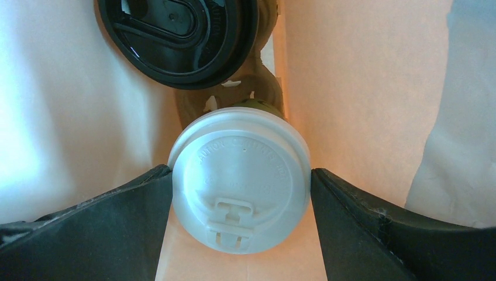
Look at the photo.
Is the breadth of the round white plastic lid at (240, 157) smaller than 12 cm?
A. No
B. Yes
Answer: B
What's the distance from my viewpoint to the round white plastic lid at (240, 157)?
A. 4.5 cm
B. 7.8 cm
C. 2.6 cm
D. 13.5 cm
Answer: D
